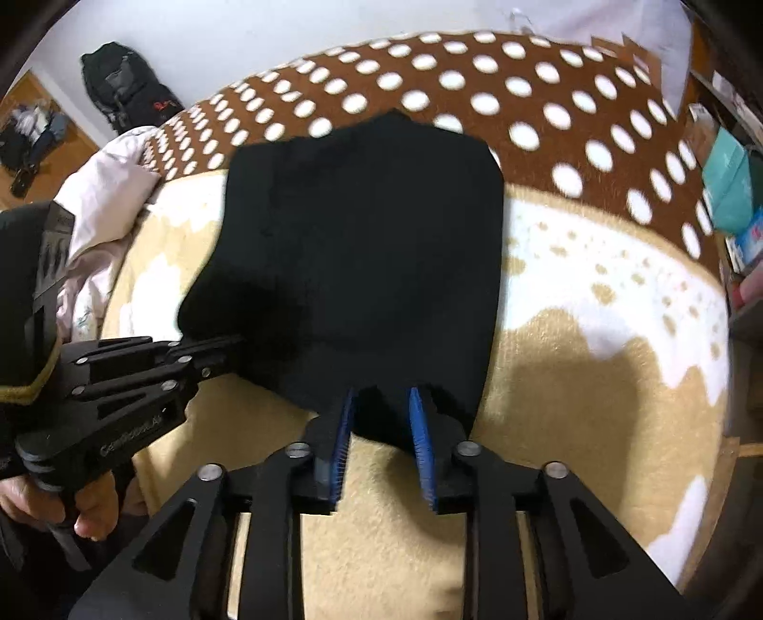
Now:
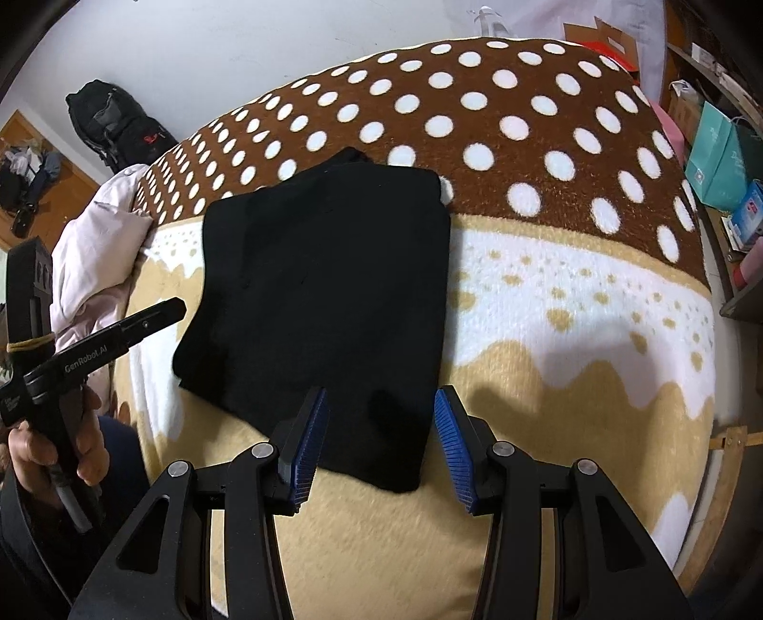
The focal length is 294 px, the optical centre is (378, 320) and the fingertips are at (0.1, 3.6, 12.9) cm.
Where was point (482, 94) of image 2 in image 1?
[526, 83]
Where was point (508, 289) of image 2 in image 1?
[556, 260]
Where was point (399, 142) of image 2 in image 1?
[445, 113]
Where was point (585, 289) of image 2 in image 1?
[624, 269]
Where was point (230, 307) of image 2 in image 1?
[249, 261]
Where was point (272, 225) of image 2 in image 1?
[306, 172]
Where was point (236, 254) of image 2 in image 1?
[260, 200]
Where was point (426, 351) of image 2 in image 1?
[480, 308]
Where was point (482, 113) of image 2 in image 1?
[526, 99]
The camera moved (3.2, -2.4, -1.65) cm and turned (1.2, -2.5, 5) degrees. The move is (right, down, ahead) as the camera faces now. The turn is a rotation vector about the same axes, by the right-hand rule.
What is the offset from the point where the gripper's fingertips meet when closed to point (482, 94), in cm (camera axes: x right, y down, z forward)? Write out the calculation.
In image 1: (526, 83)
Lens distortion: too large to triangulate
Depth ≈ 19.3 cm
Right of the camera ≈ 9.3 cm
Down from the camera ≈ -20.2 cm
From the fingertips = (right, down, depth) - fingertips = (9.3, -20.2, 19.3) - (0.1, 3.6, 12.9) = (9.2, -23.8, 6.4) cm
Between the fingers? no
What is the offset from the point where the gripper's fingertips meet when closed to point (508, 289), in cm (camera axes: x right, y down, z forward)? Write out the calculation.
In image 1: (556, 260)
Lens distortion: too large to triangulate
Depth ≈ 16.2 cm
Right of the camera ≈ 7.7 cm
Down from the camera ≈ -1.8 cm
From the fingertips = (right, down, depth) - fingertips = (7.7, -1.8, 16.2) - (0.1, 3.6, 12.9) = (7.6, -5.4, 3.3) cm
Between the fingers? no
